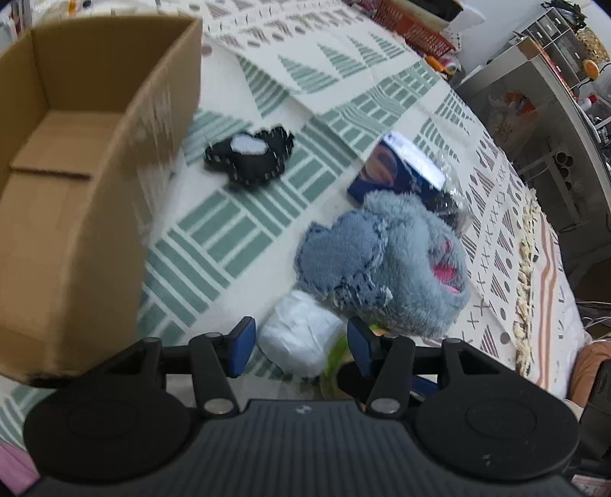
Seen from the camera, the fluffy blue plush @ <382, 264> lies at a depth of 16.0 cm.
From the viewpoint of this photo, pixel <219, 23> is 26.1 cm away.
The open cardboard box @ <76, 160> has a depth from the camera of 15.0 cm.
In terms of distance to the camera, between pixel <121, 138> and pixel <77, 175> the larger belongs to pixel <77, 175>.
